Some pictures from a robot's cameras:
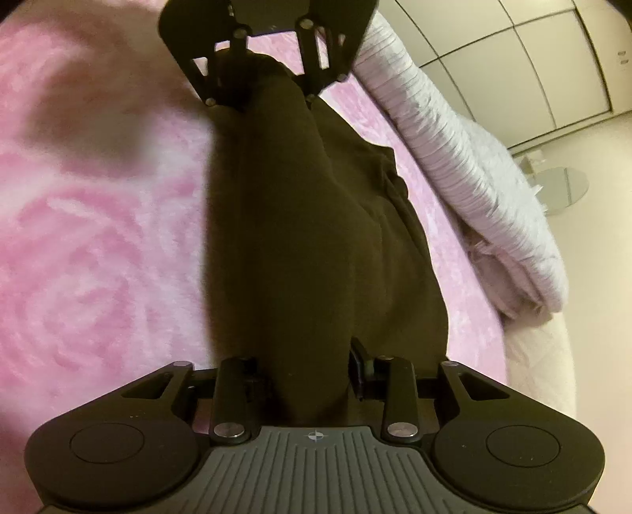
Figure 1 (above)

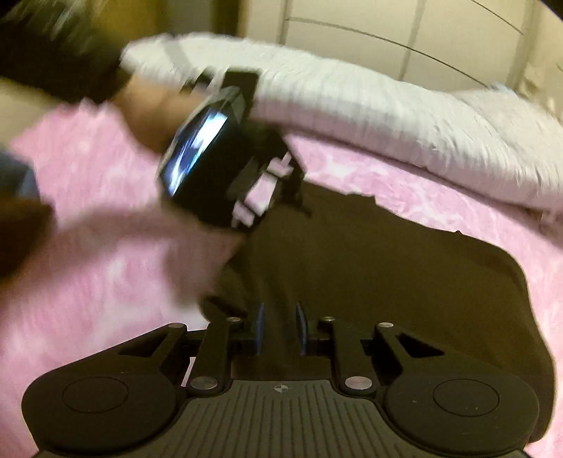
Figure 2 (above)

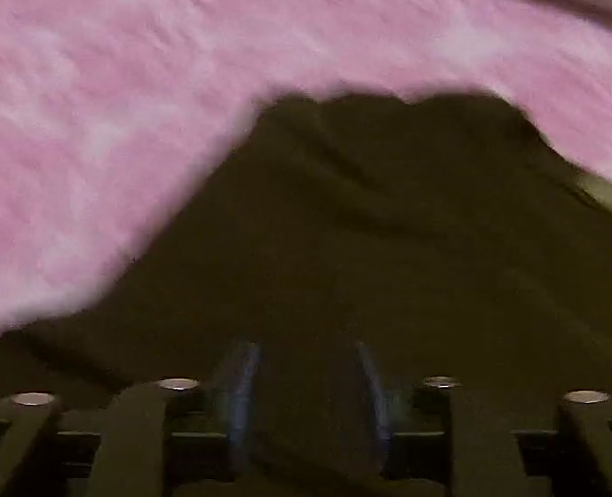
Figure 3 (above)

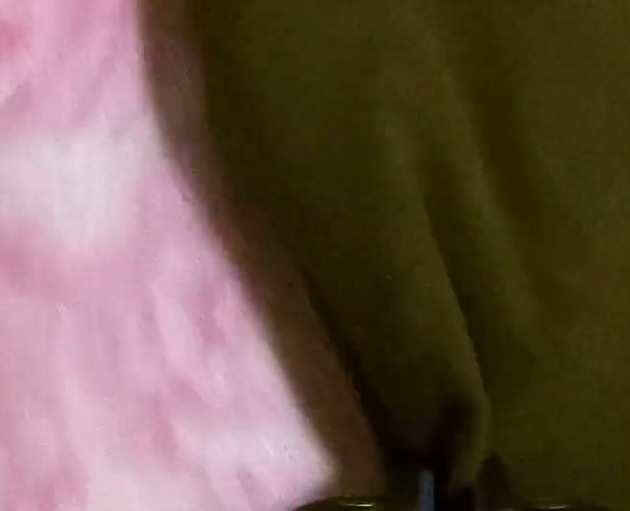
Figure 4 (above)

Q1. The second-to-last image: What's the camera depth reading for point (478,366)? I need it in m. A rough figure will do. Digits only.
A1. 0.27

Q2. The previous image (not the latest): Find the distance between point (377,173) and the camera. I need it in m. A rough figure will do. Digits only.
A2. 0.34

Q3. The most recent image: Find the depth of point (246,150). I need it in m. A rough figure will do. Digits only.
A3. 0.14

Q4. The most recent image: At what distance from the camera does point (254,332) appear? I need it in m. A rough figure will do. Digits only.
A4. 0.15

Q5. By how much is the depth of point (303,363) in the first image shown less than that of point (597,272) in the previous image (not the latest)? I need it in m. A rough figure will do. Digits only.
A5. 0.20

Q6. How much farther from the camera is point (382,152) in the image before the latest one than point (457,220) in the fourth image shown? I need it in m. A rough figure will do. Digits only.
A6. 0.20

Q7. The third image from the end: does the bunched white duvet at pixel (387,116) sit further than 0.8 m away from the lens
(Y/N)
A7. N

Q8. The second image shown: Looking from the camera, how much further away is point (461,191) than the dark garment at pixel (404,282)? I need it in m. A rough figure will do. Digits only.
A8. 0.19

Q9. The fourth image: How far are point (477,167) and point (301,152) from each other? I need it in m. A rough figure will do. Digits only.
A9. 0.04

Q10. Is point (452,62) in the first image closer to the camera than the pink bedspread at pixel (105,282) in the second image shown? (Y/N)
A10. N

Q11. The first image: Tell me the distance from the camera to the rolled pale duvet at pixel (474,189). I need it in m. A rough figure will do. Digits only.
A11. 0.54

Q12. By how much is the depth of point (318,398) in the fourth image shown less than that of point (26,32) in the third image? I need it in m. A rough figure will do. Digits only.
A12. 0.31

